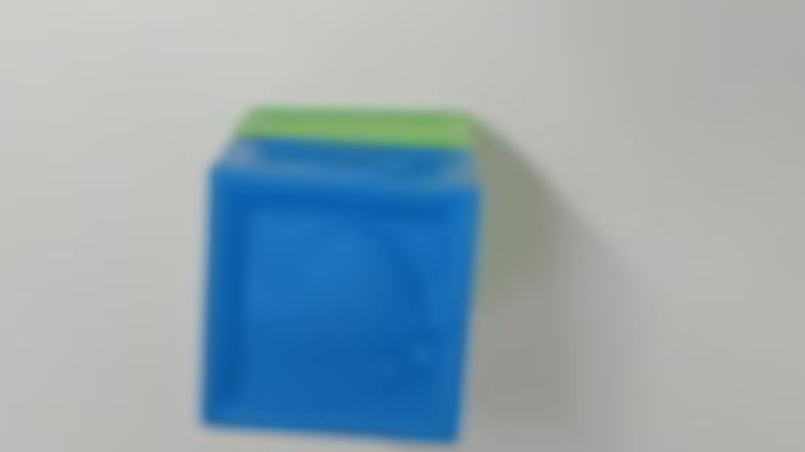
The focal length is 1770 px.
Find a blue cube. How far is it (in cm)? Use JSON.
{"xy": [341, 275], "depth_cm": 35.6}
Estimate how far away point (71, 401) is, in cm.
47.2
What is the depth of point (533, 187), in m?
0.457
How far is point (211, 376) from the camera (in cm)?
36.0
